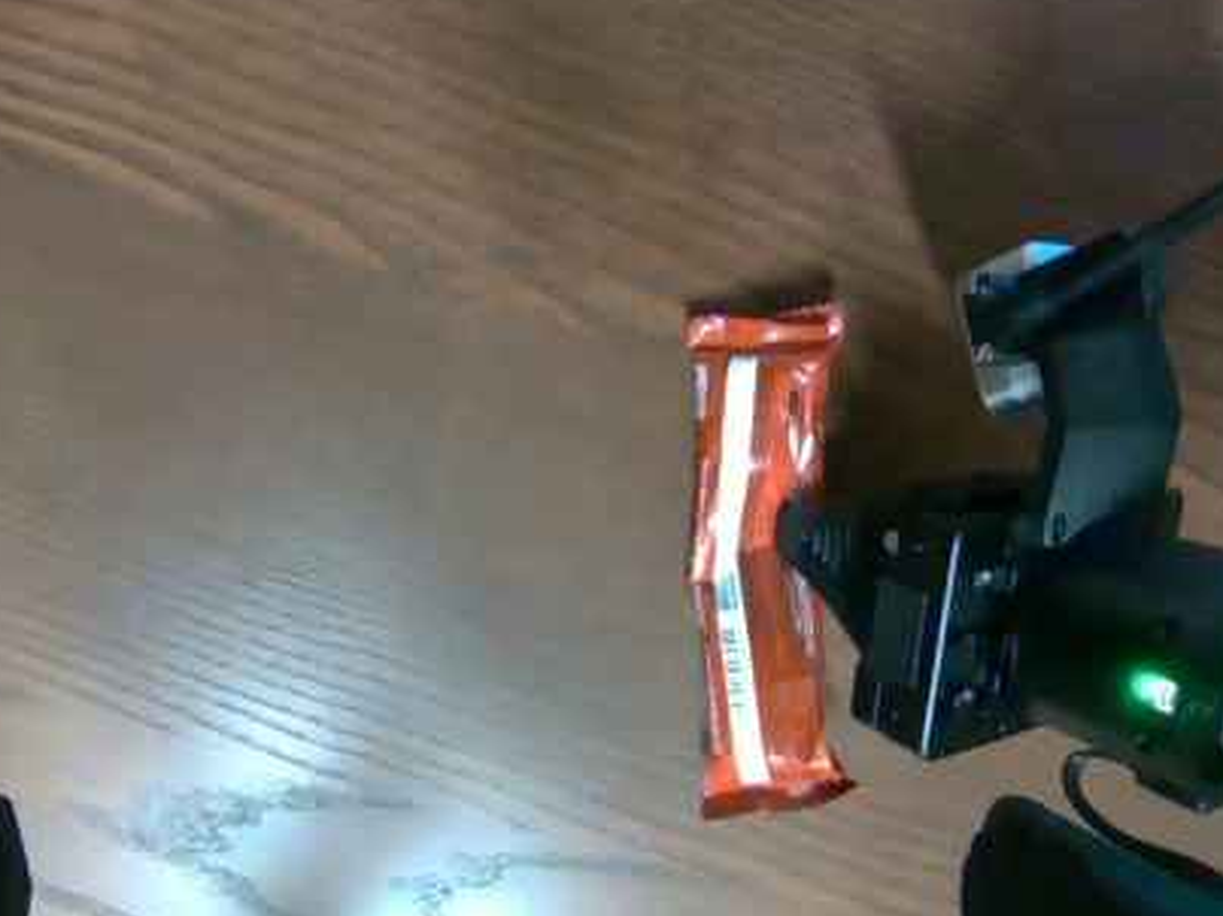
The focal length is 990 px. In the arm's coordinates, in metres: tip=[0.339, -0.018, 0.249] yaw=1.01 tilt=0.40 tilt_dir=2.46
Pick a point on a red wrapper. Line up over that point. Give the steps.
Red wrapper: pixel (766, 359)
Going straight down, the gripper lands at: (452, 550)
Error right in the image ~ 0.109 m
Error up in the image ~ 0.069 m
Image right, in the arm's axes = (cos(yaw), sin(yaw)) = (cos(1.01), sin(1.01)) = (0.532, 0.847)
Image up, in the arm's axes = (-sin(yaw), cos(yaw)) = (-0.847, 0.532)
Move = error right * image right + error up * image up = 0.109 * (0.532, 0.847) + 0.069 * (-0.847, 0.532) = (0.000, 0.129) m
Target = tip + move = (0.339, -0.018) + (0.000, 0.129) = (0.339, 0.111) m
Distance to move = sqrt(0.000**2 + 0.129**2) = 0.129 m
Already lined up (within 0.02 m)? 0.129 >= 0.02, so no
